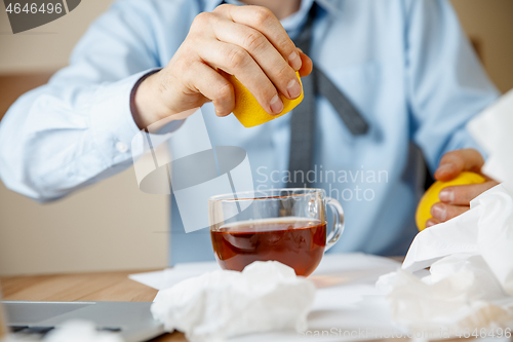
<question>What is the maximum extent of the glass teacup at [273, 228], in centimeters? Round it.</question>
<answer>approx. 12 cm</answer>
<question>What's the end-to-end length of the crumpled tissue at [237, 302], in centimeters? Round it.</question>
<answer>approx. 11 cm</answer>
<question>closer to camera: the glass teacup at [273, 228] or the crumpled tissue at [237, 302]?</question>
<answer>the crumpled tissue</answer>
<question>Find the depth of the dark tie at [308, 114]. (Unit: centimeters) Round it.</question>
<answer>approx. 87 cm</answer>
